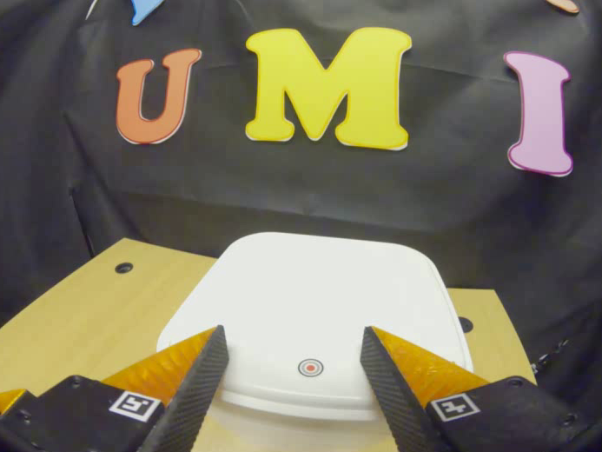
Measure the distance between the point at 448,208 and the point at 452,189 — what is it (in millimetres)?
45

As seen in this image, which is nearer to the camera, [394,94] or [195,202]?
[394,94]

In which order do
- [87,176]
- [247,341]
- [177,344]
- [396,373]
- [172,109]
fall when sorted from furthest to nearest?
[87,176], [172,109], [247,341], [177,344], [396,373]

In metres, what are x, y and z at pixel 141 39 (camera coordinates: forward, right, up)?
(0.526, -0.470, 0.622)

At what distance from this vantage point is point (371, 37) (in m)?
0.422

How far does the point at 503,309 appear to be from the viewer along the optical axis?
1.724ft

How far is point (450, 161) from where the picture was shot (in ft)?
1.563

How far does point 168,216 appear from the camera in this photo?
0.723 m

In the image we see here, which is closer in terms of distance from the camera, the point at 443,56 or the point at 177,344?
the point at 177,344

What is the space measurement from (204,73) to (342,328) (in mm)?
663

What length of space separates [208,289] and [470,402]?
200 millimetres

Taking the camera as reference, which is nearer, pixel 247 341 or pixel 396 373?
pixel 396 373

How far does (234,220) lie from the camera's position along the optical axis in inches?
26.69

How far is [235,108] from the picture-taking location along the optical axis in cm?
56.0

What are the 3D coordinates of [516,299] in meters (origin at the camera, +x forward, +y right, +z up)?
(0.551, 0.579, -0.224)

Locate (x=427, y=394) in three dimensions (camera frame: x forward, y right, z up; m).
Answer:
(0.079, 0.048, -0.073)

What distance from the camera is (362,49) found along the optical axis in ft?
1.439

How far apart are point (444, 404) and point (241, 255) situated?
0.735 feet

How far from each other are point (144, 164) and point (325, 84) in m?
0.532

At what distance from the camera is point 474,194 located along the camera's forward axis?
1.581ft

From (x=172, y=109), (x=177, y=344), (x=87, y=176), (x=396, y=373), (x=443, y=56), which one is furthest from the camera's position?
(x=87, y=176)

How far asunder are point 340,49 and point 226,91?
275 mm

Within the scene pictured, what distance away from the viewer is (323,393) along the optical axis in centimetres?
12.6
